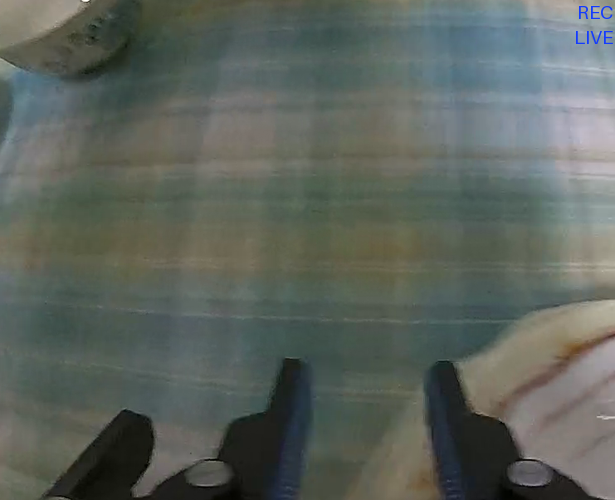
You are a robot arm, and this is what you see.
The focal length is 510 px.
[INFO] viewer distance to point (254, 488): 0.080 m
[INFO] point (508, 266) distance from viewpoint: 0.215 m
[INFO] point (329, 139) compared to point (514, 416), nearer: Point (514, 416)
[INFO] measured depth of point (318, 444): 0.203 m
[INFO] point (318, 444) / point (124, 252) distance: 0.138 m
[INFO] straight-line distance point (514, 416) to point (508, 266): 0.087 m
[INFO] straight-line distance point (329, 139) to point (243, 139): 0.047 m
